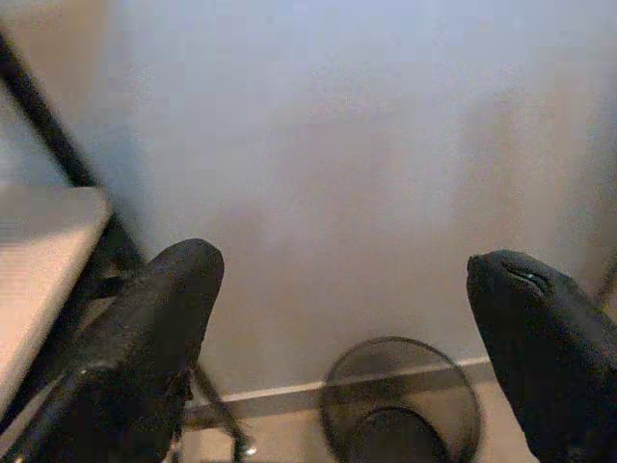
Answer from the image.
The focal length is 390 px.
depth to the point at column 299, row 353 ... 80.9 cm
depth to the point at column 511, row 52 ... 43.8 cm
depth to the point at column 377, row 170 ... 52.6 cm
